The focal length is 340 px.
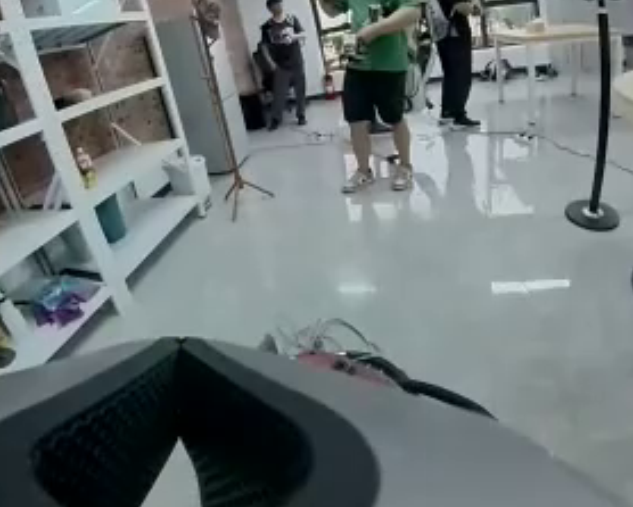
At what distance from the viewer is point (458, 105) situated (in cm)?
307.8

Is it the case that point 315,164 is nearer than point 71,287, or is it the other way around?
point 71,287

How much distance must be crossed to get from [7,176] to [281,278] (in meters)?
1.458

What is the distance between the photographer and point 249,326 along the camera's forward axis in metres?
1.354

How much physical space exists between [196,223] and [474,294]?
160.6 centimetres

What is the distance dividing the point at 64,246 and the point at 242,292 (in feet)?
3.485

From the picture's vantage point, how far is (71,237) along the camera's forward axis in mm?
1412

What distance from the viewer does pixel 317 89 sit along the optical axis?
5.091m

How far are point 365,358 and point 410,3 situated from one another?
161.8cm

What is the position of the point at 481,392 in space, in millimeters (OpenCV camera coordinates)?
(492, 403, 1036)

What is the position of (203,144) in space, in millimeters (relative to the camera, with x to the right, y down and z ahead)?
(-931, -933, 2745)

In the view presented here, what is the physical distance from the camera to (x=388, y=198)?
6.961ft

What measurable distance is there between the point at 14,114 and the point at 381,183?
6.880 feet

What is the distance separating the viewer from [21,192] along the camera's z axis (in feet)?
4.329

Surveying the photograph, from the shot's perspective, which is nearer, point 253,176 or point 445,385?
point 445,385

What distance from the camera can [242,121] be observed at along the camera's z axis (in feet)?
9.849

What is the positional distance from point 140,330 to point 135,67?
2162 mm

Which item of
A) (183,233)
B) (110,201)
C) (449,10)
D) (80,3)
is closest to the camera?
(80,3)

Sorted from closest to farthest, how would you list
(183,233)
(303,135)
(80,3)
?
1. (80,3)
2. (183,233)
3. (303,135)

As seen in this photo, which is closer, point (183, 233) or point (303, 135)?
point (183, 233)

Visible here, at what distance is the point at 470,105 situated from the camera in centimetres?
361.9

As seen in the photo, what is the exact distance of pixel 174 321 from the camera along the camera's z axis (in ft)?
4.550

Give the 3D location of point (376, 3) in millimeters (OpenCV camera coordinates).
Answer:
(413, -1296, 1634)
